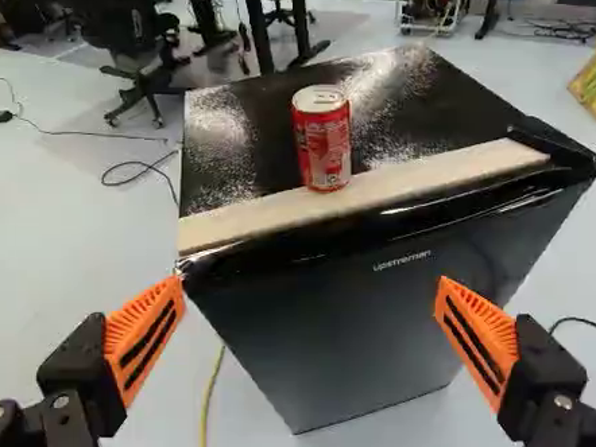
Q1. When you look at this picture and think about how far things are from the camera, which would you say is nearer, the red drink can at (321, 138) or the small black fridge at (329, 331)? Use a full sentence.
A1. Looking at the red drink can at (321, 138) and the small black fridge at (329, 331), what sits nearer the lens is the red drink can.

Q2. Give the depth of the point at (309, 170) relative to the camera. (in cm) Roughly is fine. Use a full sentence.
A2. In this image, the depth of the point at (309, 170) is roughly 35 centimeters.

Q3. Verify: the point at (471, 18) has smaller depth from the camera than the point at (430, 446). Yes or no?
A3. No.

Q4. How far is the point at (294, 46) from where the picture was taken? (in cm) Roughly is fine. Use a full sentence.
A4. The point at (294, 46) has a depth from the camera of 281 centimeters.

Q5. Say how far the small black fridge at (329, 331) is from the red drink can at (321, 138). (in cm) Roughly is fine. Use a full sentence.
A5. A straight line from the small black fridge at (329, 331) to the red drink can at (321, 138) would be 28 centimeters long.

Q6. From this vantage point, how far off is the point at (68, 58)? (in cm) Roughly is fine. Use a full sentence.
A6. Relative to the camera, the point at (68, 58) sits at a depth of 330 centimeters.

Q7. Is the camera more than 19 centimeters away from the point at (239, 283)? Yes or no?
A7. Yes.

